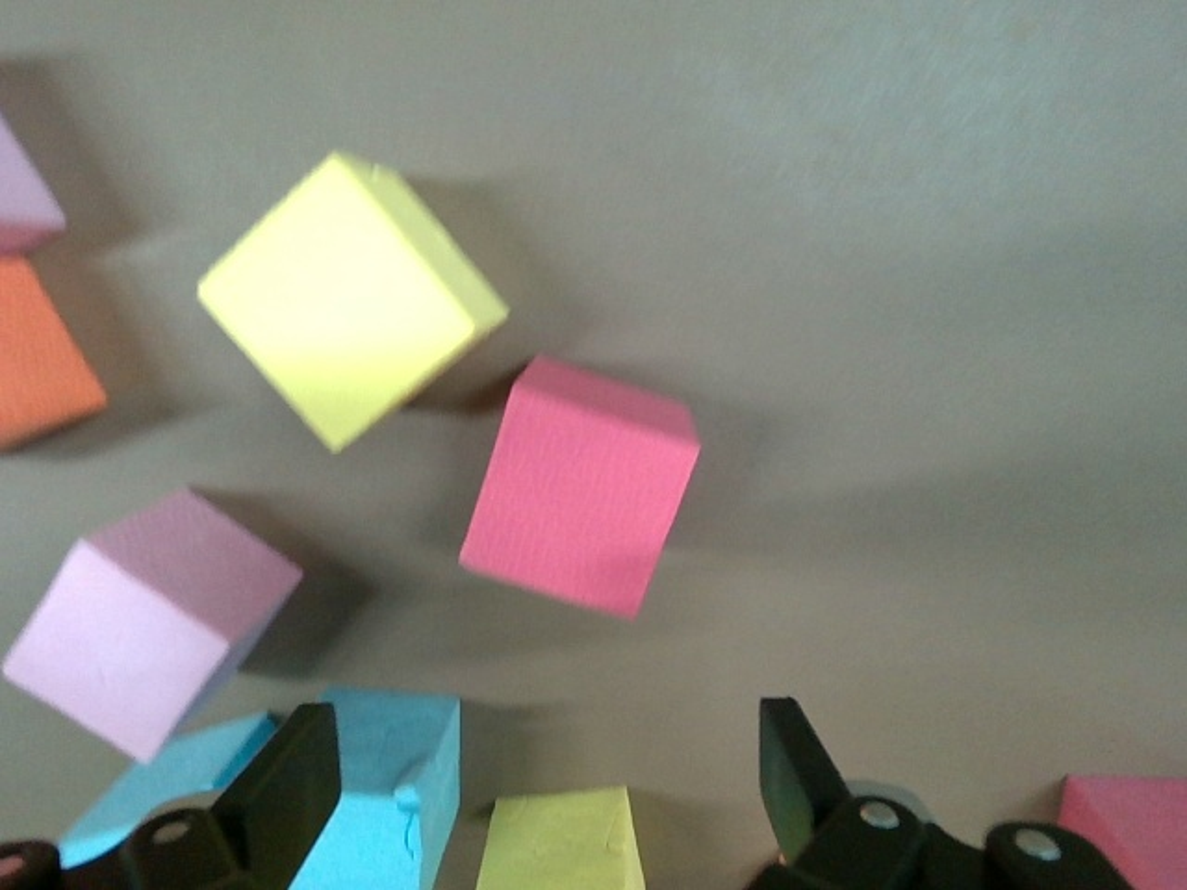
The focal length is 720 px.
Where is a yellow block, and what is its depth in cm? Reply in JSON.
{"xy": [347, 295], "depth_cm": 20.5}
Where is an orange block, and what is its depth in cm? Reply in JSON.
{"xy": [51, 390], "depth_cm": 25.6}
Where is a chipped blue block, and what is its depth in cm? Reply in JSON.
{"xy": [199, 761], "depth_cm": 29.3}
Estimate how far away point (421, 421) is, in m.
0.275
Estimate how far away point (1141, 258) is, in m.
0.245
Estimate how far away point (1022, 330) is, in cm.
25.4
